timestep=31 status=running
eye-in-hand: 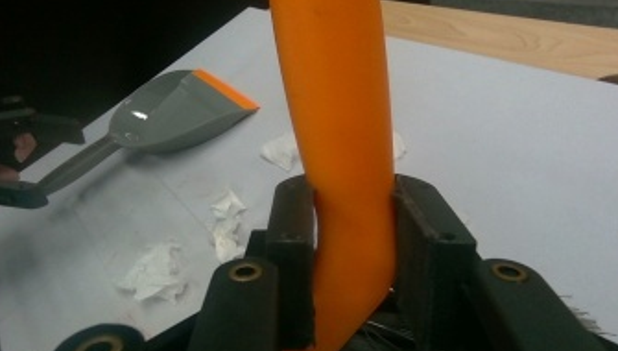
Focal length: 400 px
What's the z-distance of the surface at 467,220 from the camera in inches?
approximately 11in
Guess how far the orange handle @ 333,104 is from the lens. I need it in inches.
approximately 3in
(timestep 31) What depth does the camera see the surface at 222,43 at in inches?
approximately 24in
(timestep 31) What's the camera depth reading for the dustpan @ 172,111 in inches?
approximately 21in
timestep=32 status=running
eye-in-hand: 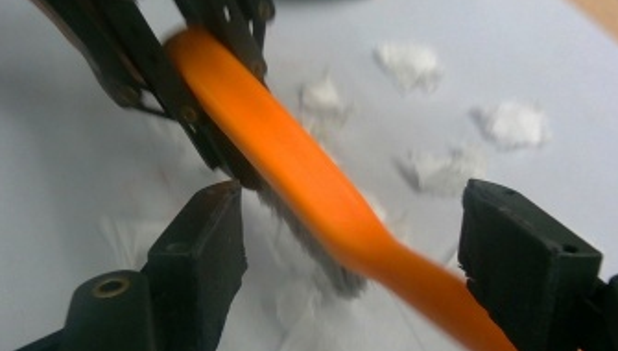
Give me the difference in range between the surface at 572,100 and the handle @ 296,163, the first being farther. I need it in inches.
approximately 7in
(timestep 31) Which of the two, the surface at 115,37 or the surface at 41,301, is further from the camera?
the surface at 115,37
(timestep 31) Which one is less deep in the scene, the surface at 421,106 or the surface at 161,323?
the surface at 161,323
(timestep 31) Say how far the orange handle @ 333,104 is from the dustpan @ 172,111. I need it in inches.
approximately 19in
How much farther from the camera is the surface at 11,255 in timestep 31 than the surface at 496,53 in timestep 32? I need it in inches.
4in
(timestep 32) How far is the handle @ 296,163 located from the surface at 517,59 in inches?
approximately 11in
